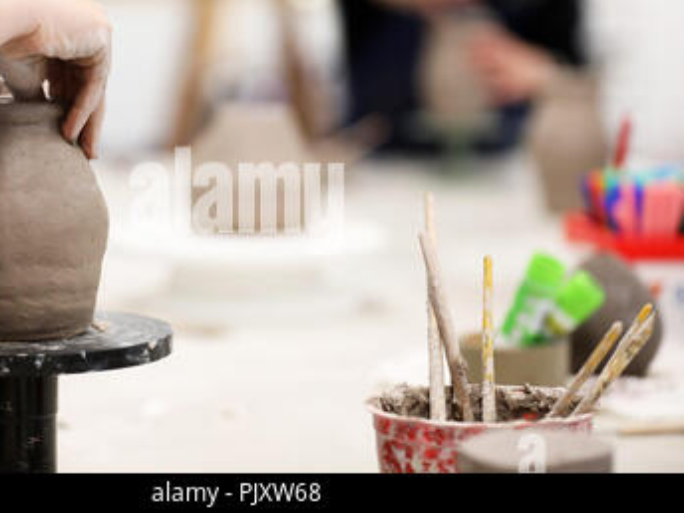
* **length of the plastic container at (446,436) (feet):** 0.5
